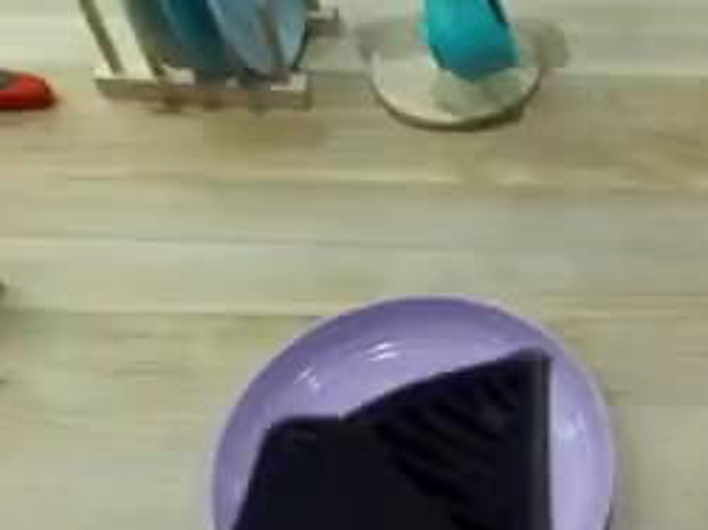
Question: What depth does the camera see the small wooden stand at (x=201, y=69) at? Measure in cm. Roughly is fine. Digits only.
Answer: 64

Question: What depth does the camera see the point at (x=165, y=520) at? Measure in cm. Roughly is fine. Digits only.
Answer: 49

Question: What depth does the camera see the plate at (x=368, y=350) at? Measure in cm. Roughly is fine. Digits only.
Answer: 52

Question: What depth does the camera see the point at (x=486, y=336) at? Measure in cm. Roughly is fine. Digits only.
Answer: 51

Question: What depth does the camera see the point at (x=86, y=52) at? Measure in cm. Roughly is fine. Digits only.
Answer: 71

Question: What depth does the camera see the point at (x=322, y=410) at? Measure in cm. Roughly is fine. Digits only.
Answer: 50

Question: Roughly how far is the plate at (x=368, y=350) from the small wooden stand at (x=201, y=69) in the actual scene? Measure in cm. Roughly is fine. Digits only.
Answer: 22

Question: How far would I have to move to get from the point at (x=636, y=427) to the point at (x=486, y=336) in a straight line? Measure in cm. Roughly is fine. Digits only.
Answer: 9

